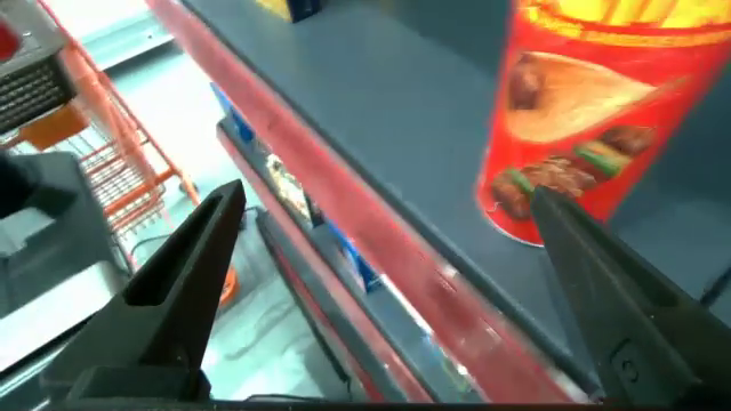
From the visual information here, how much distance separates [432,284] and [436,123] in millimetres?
121

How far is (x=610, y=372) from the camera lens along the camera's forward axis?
84 millimetres

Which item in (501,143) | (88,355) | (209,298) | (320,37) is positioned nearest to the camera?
(88,355)

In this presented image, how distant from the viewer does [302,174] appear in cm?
29.3

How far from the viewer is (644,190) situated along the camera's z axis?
0.213 m

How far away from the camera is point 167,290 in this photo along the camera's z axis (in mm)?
85

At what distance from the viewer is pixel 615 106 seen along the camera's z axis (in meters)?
0.123

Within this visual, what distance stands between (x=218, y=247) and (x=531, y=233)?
0.152 m

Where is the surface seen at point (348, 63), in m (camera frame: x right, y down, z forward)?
(-0.017, -0.123, 0.329)

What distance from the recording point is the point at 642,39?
0.344 feet

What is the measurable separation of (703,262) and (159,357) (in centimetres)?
23.2

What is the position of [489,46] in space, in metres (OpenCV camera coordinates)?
(0.105, -0.138, 0.327)

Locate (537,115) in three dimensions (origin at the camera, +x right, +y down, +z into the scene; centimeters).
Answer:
(6.3, -3.3, 14.0)

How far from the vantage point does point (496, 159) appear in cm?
17.4

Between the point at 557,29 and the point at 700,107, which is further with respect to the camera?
the point at 700,107

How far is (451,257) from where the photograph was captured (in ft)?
0.679

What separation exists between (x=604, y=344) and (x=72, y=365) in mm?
107

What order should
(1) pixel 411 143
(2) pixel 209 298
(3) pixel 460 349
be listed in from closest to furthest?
(2) pixel 209 298
(3) pixel 460 349
(1) pixel 411 143

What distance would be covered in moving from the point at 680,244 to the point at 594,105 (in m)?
0.117

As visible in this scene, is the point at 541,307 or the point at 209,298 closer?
the point at 209,298

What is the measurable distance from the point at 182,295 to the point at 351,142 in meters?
0.204

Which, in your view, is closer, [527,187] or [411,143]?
[527,187]

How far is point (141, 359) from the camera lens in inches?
2.55
